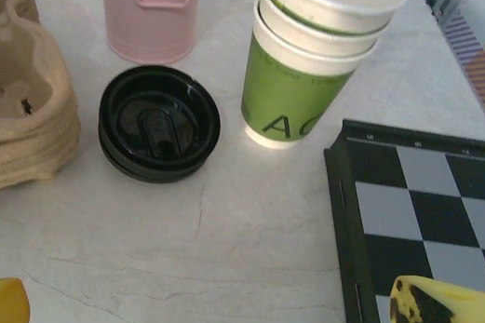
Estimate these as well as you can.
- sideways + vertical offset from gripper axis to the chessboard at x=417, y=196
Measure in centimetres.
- Aligning the claw with the chessboard at x=417, y=196 in the gripper's own frame takes 15.1 centimetres right and 6.7 centimetres down.
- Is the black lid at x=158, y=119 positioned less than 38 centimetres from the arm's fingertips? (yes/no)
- Yes
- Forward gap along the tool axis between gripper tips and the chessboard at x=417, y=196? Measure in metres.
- Only counting the approach direction, the chessboard at x=417, y=196 is forward of the fingertip plane by 0.153 metres.
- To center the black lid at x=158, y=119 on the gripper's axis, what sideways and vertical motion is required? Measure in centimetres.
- The sideways and vertical offset from the gripper's axis to the black lid at x=158, y=119 is 3.7 centimetres left and 2.7 centimetres down.
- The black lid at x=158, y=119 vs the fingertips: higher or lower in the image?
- In the image, the black lid at x=158, y=119 appears higher than the fingertips.
